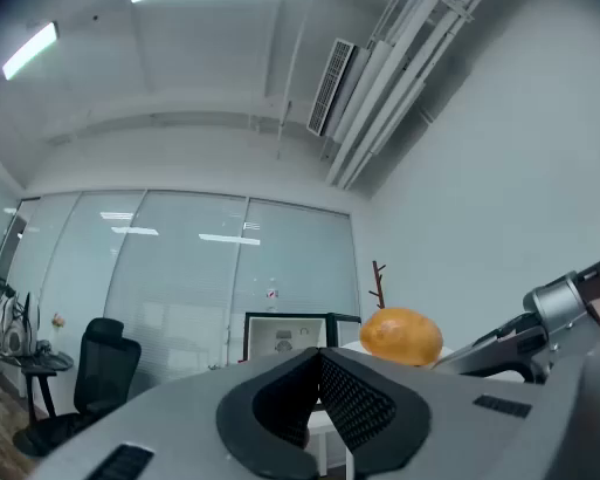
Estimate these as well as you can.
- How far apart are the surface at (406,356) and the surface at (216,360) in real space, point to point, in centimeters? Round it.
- 134 centimeters
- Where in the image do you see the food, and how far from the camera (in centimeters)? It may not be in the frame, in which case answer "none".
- (401,335), 15 centimeters
